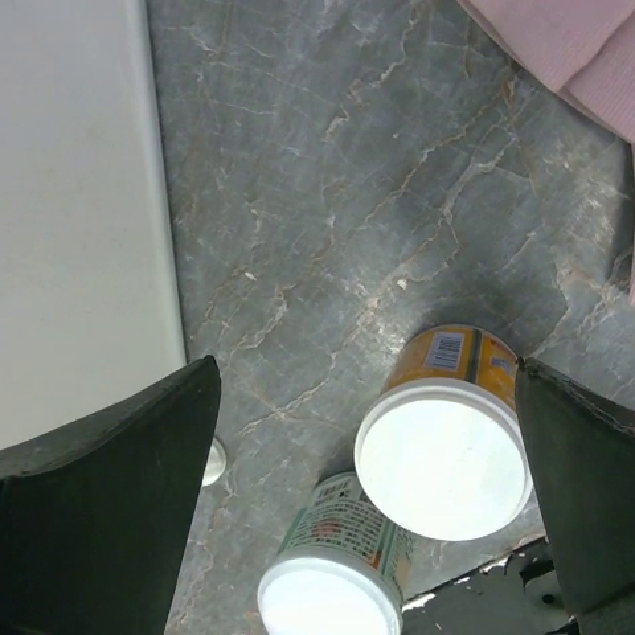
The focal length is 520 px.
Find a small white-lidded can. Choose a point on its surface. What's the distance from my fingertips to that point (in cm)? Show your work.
Where the fingertips would meet: pixel (365, 377), depth ≈ 14.9 cm
Small white-lidded can: pixel (338, 576), depth ≈ 22.1 cm
Ahead = object depth - fingertip depth = 22.1 - 14.9 = 7.2 cm
Right of the fingertips ≈ -1.3 cm
Down from the fingertips ≈ 9.4 cm
Distance = sqrt(ahead^2 + right^2 + down^2) = sqrt(7.2^2 + (-1.3)^2 + 9.4^2) = 11.9 cm
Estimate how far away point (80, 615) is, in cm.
8.0
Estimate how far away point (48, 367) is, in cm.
19.6
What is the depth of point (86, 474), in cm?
8.0
